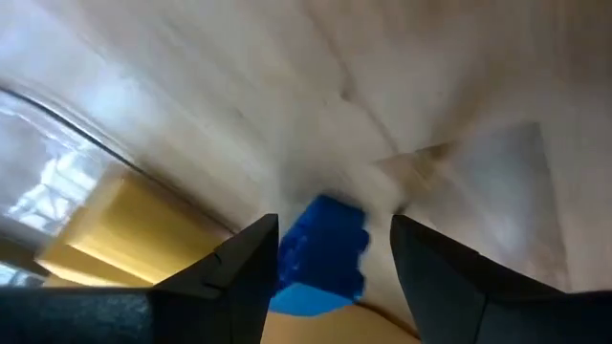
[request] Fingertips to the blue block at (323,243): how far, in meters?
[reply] 0.012
